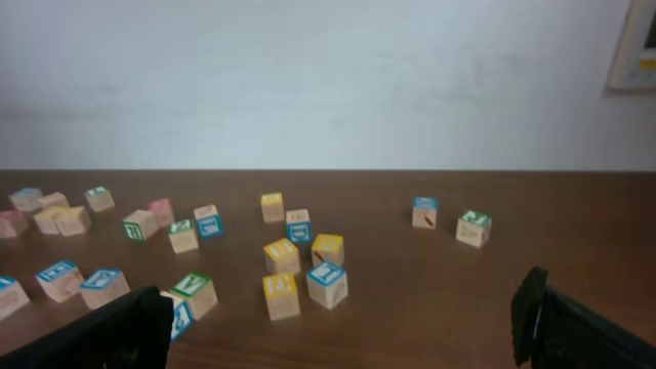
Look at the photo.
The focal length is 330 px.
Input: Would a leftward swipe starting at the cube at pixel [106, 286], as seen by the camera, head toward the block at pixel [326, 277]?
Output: no
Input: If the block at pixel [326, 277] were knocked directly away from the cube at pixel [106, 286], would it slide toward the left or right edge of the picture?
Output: right
